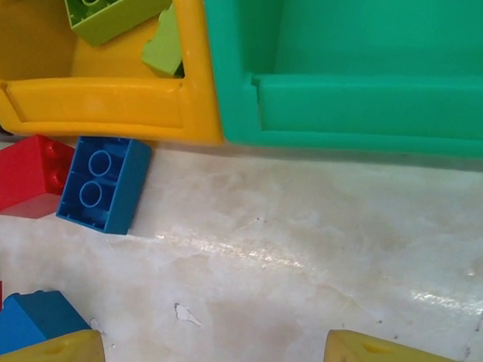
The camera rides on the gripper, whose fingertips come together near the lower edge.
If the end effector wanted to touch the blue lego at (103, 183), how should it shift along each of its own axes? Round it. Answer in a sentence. Move 5 centimetres to the left, 0 centimetres up and 10 centimetres forward.
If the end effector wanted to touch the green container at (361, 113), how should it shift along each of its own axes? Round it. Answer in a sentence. Move 5 centimetres to the right, 5 centimetres up and 6 centimetres forward.
